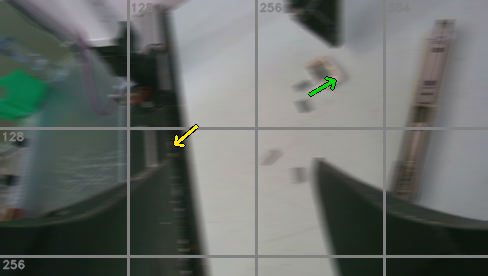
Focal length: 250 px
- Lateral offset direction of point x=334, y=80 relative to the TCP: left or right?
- right
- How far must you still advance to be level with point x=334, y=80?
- 0.248 m
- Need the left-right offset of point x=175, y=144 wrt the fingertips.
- 0.141 m left
